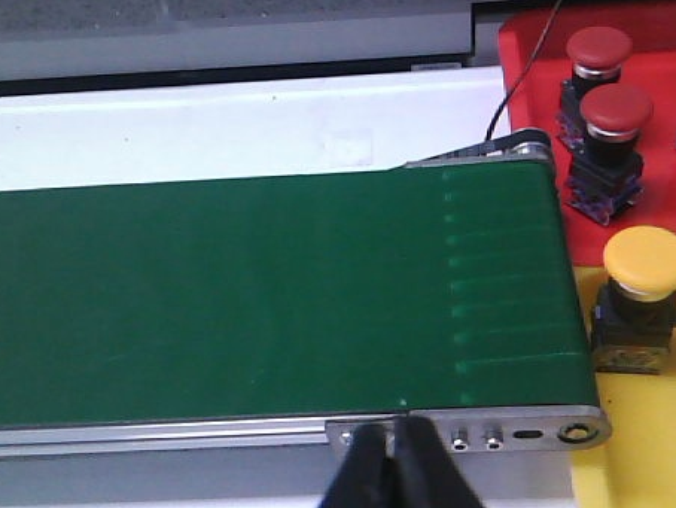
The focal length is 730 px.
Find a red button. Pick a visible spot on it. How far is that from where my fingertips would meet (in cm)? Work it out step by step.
Where the fingertips would meet: pixel (408, 479), depth: about 11.7 cm
Red button: pixel (597, 48), depth: about 43.1 cm
Forward = object depth - fingertip depth = 43.1 - 11.7 = 31.4 cm
Right of the fingertips: about 11.9 cm
Down from the fingertips: about -16.6 cm
Distance = sqrt(forward^2 + right^2 + down^2) = sqrt(31.4^2 + 11.9^2 + (-16.6)^2) = 37.5 cm
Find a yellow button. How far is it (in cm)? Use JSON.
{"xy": [648, 258], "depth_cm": 32.3}
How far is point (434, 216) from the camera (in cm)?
36.4
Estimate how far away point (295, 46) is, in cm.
56.5
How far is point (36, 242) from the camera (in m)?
0.38
